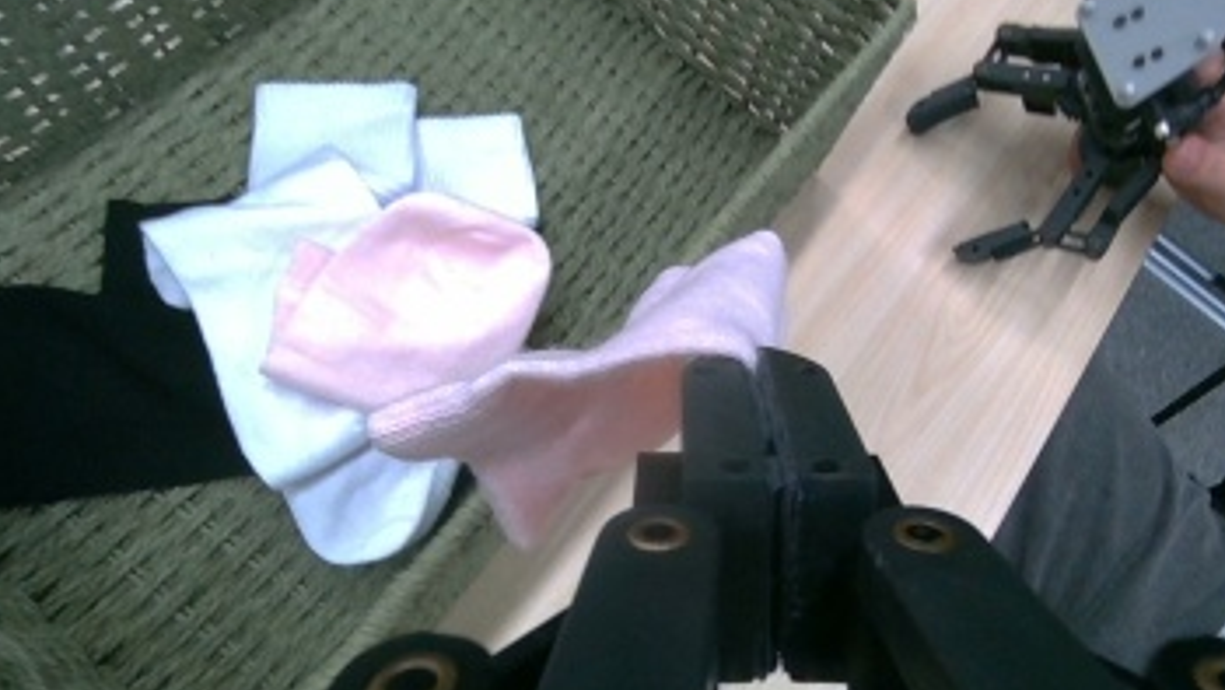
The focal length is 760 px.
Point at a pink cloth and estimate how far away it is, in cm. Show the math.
Location: (404, 313)
Edge pixels: (293, 267), (519, 343)
Size in pixels = √((519 − 293)² + (343 − 267)²) = 238 px
Actual size ≈ 8.9 cm
Depth = focal length × actual size ÷ size in pixels = 760 × 8.9 ÷ 238 = 28.4 cm
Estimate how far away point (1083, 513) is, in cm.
46.3
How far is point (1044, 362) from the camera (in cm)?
41.3
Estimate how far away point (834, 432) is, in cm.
8.8
